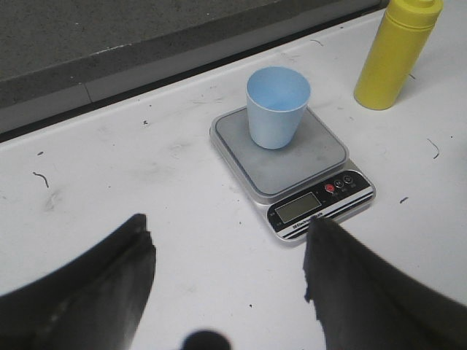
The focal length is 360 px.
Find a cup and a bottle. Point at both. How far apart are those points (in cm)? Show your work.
Cup: pixel (278, 90), depth ≈ 44.0 cm
Bottle: pixel (409, 20), depth ≈ 43.9 cm
Difference in the image plane ≈ 18.1 cm
Depth difference = 44.0 - 43.9 = 0.1 cm
Distance = √(difference in the image plane² + depth difference²) = √(18.1² + 0.1²) = 18.1 cm
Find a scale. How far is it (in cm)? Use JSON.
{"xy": [303, 180], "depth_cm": 43.7}
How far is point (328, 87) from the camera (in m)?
0.59
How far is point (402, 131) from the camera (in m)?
0.53
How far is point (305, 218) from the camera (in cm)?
42.0
